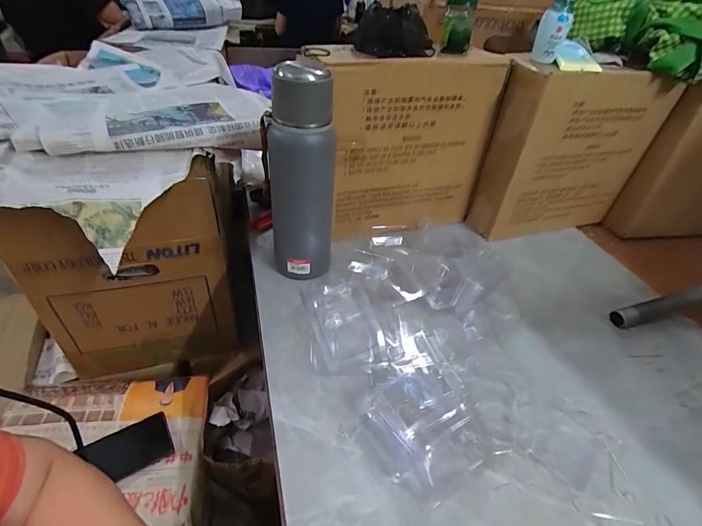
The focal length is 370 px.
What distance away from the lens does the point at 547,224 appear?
694 millimetres

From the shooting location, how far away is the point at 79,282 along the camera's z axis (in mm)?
625

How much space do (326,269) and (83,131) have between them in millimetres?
355

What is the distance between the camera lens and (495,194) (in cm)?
62.6

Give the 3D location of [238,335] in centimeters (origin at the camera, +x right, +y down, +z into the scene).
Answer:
(-23.8, 15.3, 79.1)

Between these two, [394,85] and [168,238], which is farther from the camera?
[168,238]

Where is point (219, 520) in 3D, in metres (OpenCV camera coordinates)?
(-0.306, 0.601, 0.870)

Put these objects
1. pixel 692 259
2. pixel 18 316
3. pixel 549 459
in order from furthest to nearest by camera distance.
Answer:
1. pixel 18 316
2. pixel 692 259
3. pixel 549 459

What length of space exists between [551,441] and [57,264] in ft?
2.404

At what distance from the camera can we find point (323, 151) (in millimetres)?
440

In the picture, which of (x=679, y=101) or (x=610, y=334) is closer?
(x=610, y=334)

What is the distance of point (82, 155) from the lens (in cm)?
47.5

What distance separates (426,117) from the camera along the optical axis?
547 mm

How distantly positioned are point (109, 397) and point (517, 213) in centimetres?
78.4

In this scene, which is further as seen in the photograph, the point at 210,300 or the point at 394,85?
the point at 210,300

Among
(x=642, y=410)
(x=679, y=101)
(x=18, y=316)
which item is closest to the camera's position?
(x=642, y=410)

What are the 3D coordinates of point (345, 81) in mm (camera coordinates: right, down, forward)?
(-7, -232, 478)

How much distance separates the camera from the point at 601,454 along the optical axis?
1.245 feet

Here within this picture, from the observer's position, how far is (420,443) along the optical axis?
0.373 m

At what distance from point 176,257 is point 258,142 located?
0.827 feet

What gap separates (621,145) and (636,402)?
422mm

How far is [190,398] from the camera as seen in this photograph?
0.676m

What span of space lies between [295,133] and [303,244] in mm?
164
